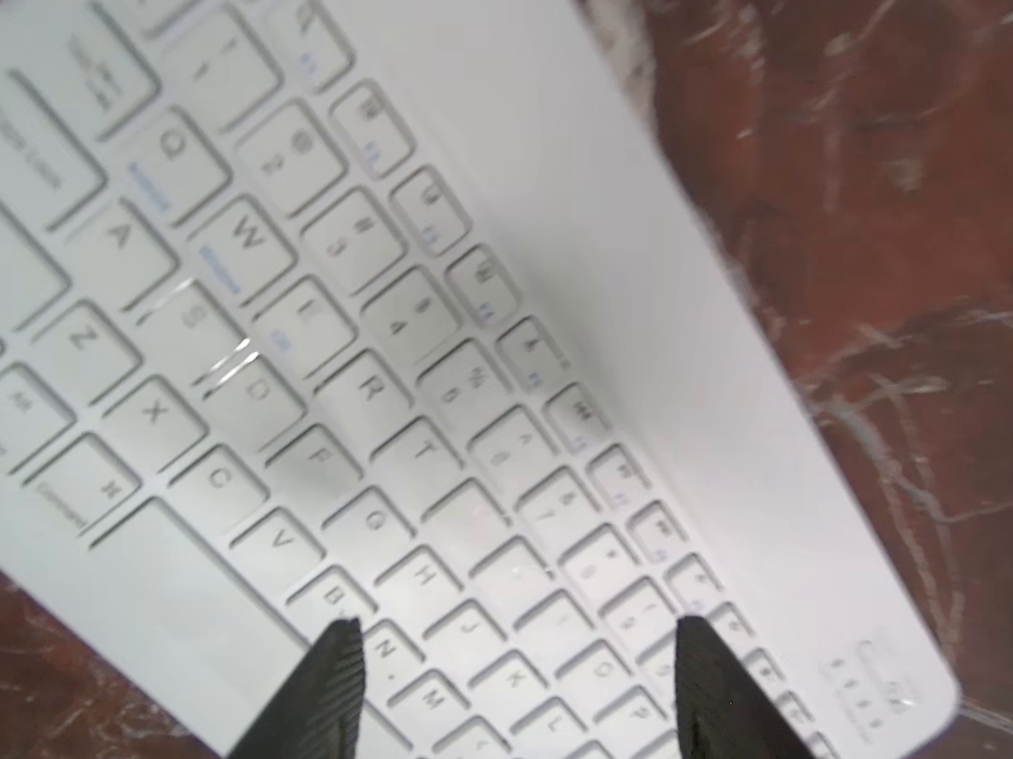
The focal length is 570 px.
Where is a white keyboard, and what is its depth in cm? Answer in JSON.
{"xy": [318, 304], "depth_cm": 10.8}
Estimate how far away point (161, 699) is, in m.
0.124
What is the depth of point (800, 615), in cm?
14.1
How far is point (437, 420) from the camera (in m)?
0.116
